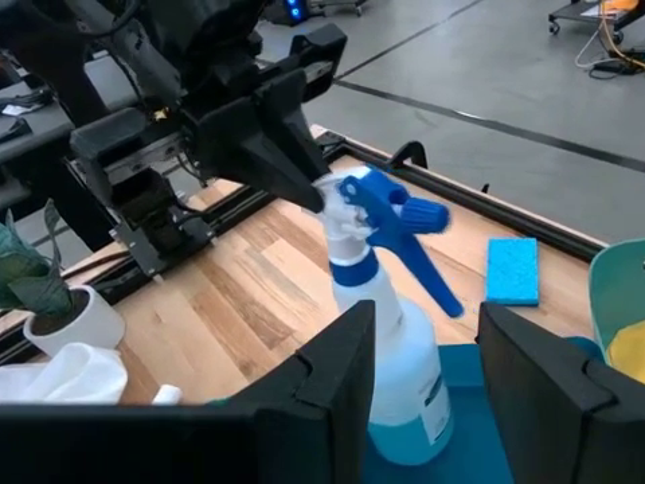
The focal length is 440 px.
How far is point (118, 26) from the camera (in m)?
0.244
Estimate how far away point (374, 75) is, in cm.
344.4
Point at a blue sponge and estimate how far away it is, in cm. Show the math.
Location: (513, 268)
Opposite edges: (487, 272), (536, 272)
Apparent size = 536 - 487 = 49 px
True size ~ 6.2 cm
Distance = focal length * true size / apparent size = 440 * 6.2 / 49 = 55.7 cm
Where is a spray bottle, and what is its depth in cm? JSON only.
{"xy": [374, 215], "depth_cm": 22.9}
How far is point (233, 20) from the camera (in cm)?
23.3
